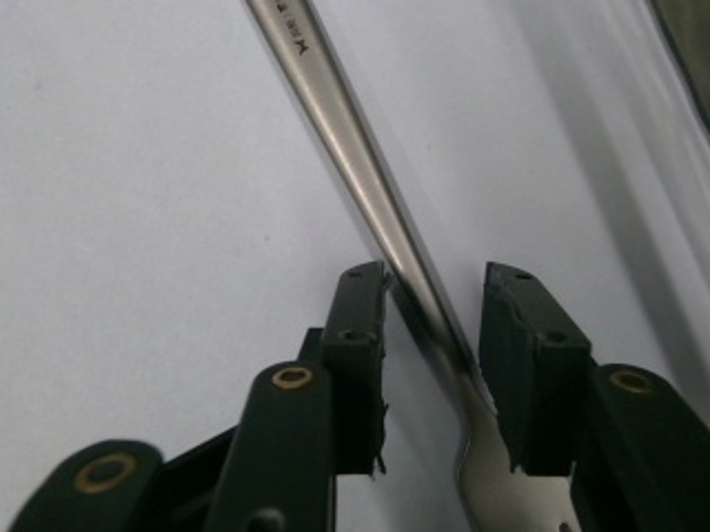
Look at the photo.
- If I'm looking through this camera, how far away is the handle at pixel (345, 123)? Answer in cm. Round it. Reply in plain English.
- Along the camera's viewing axis, the handle at pixel (345, 123) is 11 cm out.
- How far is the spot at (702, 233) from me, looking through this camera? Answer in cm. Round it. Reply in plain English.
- The distance between the lens and the spot at (702, 233) is 11 cm.
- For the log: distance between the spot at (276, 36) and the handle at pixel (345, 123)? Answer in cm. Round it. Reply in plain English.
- Taking depth into account, the spot at (276, 36) and the handle at pixel (345, 123) are 3 cm apart.
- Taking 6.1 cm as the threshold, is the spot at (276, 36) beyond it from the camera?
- Yes.
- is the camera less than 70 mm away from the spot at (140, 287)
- No.
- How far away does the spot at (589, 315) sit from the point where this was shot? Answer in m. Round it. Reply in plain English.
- Seen from the camera, the spot at (589, 315) lies at a depth of 0.11 m.
